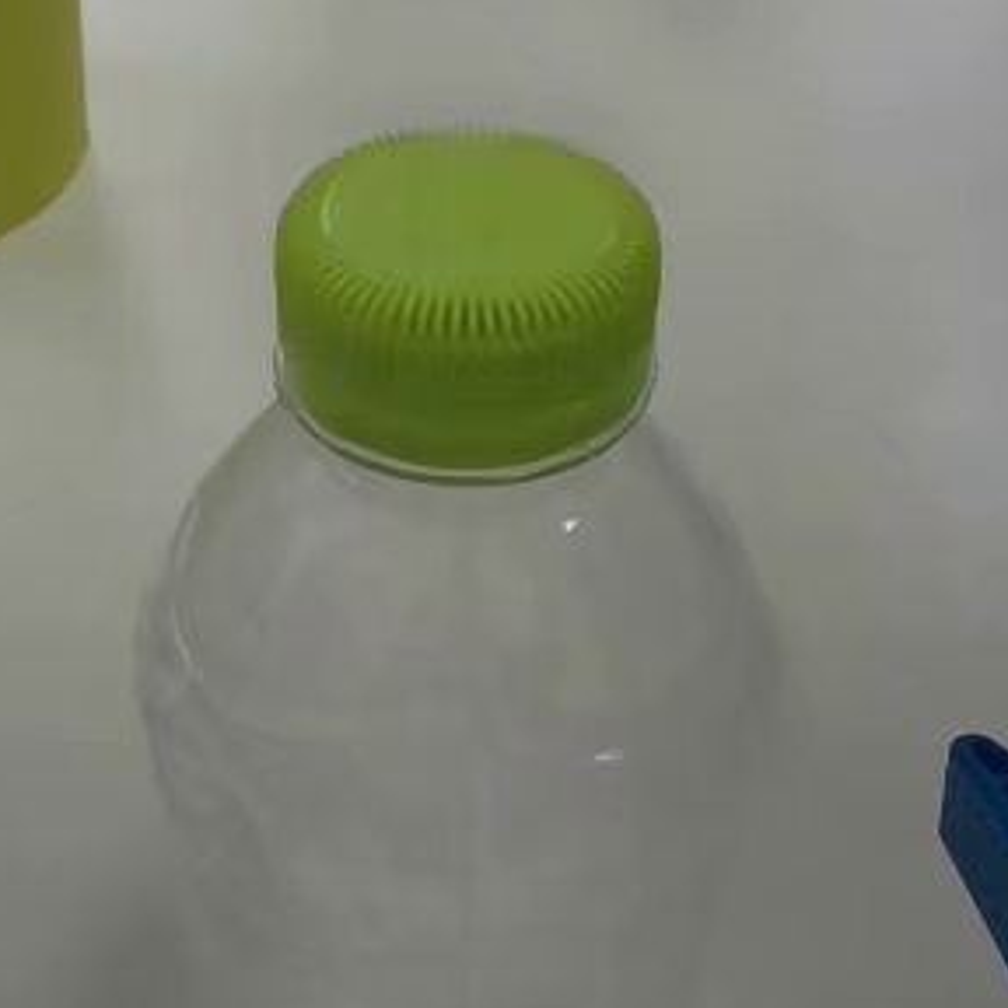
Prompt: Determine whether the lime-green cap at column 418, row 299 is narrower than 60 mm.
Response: yes

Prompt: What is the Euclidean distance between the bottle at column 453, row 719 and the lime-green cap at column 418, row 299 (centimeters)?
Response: roughly 3.8 cm

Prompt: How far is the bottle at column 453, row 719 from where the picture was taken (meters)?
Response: roughly 0.116 m

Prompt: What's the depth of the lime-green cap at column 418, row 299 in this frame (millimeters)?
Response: roughly 101 mm

